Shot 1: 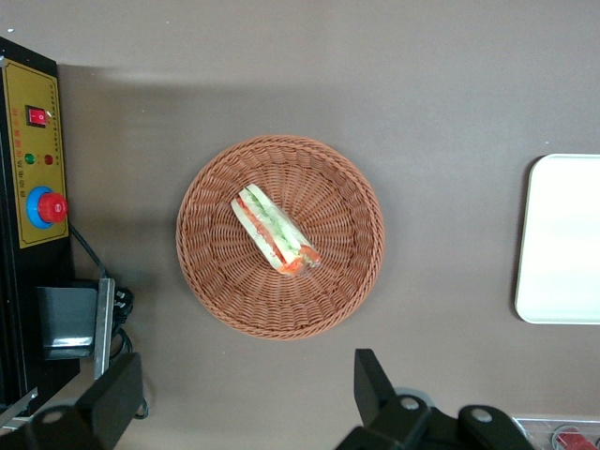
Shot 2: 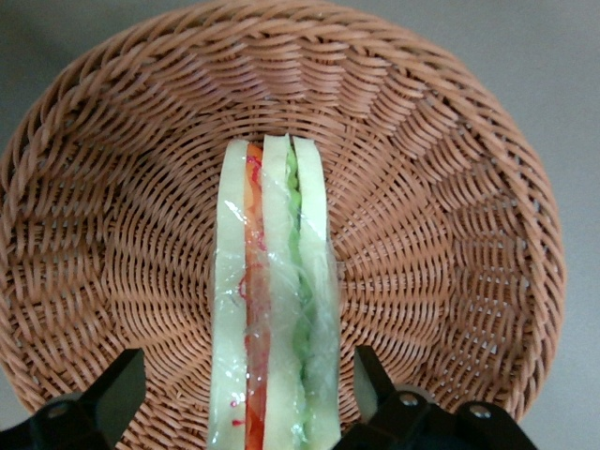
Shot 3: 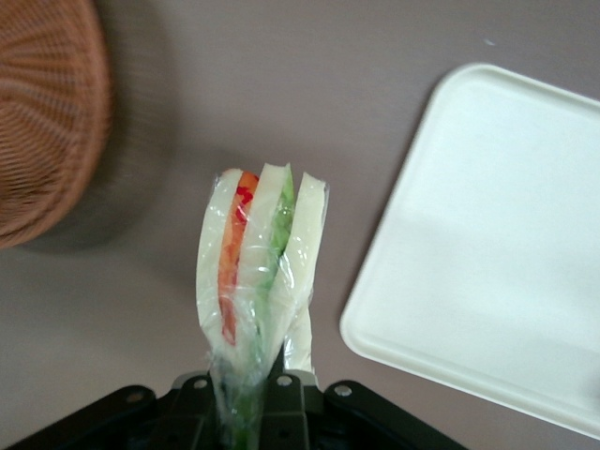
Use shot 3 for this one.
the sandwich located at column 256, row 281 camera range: 12.9 centimetres
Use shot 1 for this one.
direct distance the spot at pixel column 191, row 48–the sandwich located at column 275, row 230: 29.8 centimetres
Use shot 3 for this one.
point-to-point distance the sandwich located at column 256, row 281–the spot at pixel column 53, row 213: 24.2 centimetres
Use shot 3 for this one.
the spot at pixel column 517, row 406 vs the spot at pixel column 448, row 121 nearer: the spot at pixel column 448, row 121
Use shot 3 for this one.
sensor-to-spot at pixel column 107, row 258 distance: 35.8 centimetres
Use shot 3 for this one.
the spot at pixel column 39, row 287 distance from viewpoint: 37.7 centimetres
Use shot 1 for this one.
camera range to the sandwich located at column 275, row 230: 46.6 centimetres
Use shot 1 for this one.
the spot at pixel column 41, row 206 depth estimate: 47.5 centimetres
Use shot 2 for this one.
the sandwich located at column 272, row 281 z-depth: 14.6 centimetres
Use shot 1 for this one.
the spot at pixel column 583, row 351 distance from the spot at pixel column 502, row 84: 44.7 centimetres
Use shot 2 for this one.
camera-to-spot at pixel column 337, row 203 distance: 20.7 centimetres
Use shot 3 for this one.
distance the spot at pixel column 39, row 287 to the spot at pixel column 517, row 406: 49.5 centimetres
